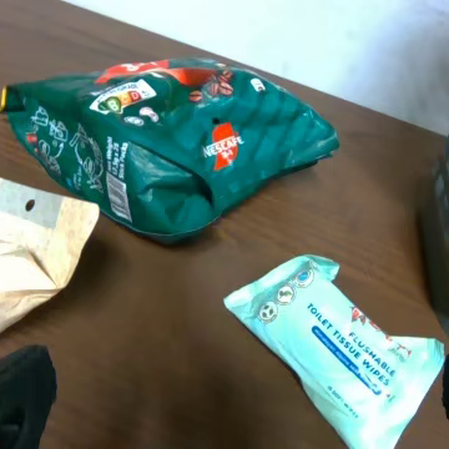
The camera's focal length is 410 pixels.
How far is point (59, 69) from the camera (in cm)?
44.8
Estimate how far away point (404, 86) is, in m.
0.568
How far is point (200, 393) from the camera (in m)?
0.231
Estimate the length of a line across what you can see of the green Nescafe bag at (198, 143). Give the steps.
True size ≈ 22.8 cm
Endpoints: (48, 171), (324, 120)
Apparent size = √((324 - 48)² + (171 - 120)²) = 281 px
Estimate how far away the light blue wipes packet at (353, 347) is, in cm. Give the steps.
True size ≈ 11.6 cm
Endpoints: (281, 264), (412, 415)
Apparent size = √((412 - 281)² + (415 - 264)²) = 200 px
Depth = focal length · true size / apparent size = 410 · 11.6 / 200 = 23.8 cm
